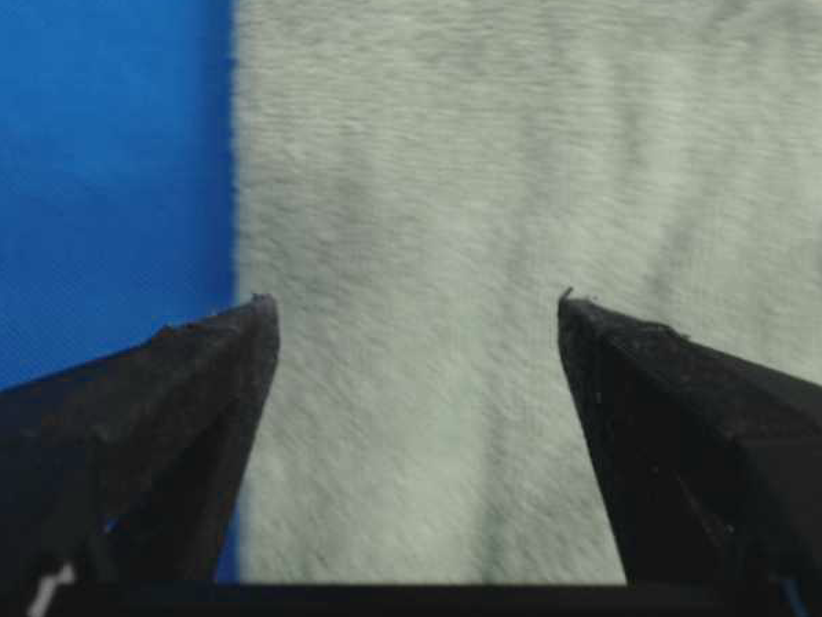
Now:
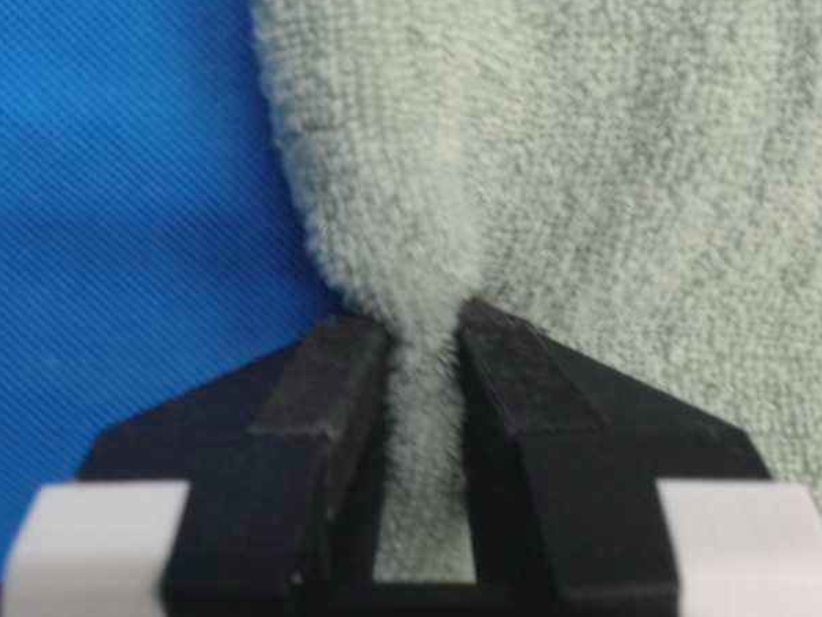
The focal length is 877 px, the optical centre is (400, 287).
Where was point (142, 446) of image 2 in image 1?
on the gripper
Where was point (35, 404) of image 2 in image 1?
on the gripper
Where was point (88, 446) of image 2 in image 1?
on the gripper
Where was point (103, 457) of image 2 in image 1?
on the gripper
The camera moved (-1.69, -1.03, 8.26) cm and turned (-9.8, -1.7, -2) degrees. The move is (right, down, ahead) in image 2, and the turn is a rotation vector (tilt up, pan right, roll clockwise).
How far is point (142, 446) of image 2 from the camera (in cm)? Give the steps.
In image 1: it moves with the camera, so can't triangulate
Estimated depth ≈ 8.2 cm
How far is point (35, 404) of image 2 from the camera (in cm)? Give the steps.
In image 1: it moves with the camera, so can't triangulate
Estimated depth ≈ 10.1 cm
